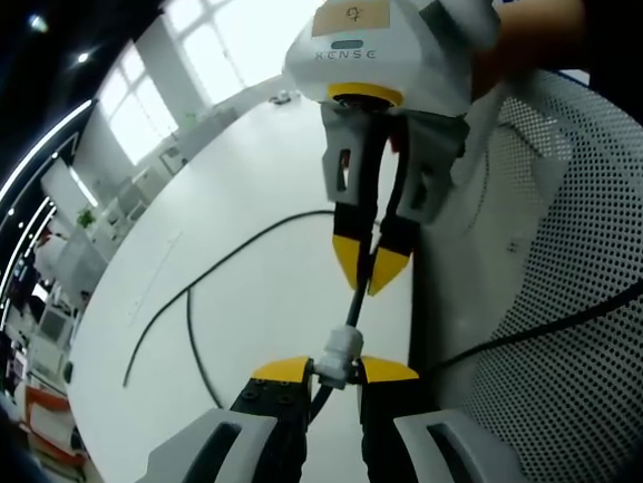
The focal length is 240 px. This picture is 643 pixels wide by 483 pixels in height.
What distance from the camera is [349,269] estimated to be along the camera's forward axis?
16.6 centimetres

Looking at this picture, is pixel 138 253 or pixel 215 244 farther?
pixel 138 253

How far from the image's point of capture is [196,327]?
0.32 meters

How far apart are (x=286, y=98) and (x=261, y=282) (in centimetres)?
134.9

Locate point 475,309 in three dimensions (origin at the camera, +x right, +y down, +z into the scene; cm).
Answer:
(16.0, 7.0, 20.1)

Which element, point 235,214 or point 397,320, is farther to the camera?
point 235,214

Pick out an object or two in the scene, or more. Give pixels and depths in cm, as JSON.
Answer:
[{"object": "gland", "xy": [340, 356], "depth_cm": 10.2}]

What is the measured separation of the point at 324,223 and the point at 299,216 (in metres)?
0.06

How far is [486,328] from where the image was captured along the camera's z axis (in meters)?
0.18

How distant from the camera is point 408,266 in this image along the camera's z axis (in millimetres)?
267

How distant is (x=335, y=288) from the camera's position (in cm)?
28.4

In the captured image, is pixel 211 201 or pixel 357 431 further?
pixel 211 201

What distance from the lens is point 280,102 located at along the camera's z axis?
129.9 cm

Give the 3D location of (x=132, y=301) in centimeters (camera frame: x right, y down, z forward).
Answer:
(-49.4, 14.7, 45.0)

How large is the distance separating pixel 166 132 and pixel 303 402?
3.50 m

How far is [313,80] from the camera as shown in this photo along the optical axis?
64 millimetres

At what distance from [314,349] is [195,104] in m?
3.03

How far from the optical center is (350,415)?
17.9cm
